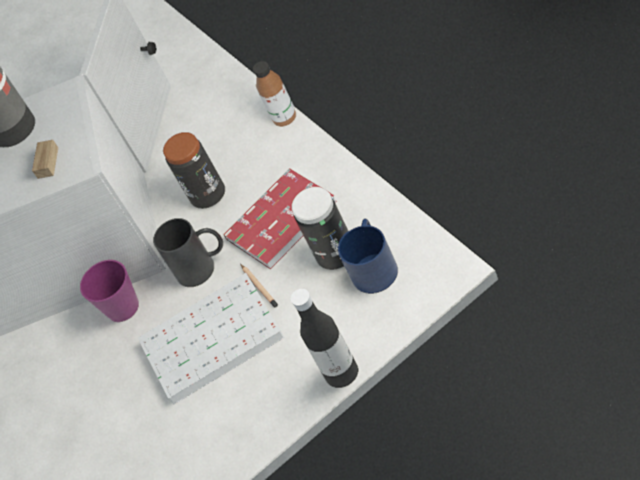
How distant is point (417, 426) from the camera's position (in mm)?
3483

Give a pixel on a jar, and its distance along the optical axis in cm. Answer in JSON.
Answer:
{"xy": [320, 225], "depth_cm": 251.0}

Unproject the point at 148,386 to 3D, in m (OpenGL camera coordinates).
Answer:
(-0.299, -0.255, -2.587)

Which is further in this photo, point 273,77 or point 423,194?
point 423,194

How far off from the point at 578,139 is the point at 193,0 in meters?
1.404

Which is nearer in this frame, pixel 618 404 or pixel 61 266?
pixel 61 266

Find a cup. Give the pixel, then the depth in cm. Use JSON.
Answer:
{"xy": [110, 290], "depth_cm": 271.3}

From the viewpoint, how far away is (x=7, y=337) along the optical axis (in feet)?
9.027

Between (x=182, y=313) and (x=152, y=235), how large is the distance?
0.184 m

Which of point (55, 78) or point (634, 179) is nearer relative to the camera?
point (55, 78)

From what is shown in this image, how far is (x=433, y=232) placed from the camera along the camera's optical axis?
8.529 ft

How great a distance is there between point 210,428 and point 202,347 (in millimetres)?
152

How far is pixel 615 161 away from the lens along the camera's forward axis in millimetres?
3767

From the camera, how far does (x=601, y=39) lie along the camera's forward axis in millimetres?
4023

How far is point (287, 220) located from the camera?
2691 millimetres

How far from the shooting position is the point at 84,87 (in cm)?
265.1

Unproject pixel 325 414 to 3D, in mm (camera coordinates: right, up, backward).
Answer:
(9, -288, -2445)

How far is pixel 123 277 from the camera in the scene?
2.687 meters

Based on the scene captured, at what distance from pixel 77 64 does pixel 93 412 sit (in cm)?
88.1
